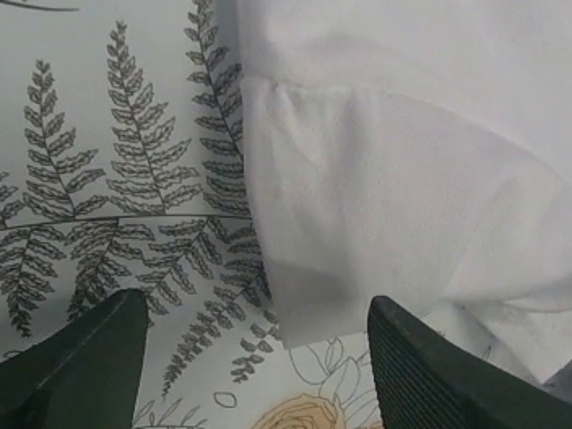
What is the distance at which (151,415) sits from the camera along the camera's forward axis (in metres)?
0.170

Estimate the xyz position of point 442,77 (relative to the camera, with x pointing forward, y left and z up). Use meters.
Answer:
(0.172, -0.042, 0.036)

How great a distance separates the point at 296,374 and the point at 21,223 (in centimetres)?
9.6

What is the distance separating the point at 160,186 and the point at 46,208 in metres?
0.026

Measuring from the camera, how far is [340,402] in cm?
20.8

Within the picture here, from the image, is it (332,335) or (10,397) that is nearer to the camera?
(10,397)

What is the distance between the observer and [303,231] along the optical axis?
5.97 inches

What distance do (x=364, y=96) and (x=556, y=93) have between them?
87 mm

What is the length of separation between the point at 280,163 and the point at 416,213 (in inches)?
1.52

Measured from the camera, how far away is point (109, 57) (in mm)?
132

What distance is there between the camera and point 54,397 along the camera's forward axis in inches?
3.34

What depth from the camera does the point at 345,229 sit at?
0.154m

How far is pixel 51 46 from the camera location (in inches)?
4.93

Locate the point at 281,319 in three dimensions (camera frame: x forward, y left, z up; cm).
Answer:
(16.6, 0.1, -2.7)

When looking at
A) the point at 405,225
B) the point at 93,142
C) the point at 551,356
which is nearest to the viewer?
the point at 93,142

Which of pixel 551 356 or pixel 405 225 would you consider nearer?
pixel 405 225

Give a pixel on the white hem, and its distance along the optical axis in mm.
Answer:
(433, 226), 163 mm

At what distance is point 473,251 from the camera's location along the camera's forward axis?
0.171 meters
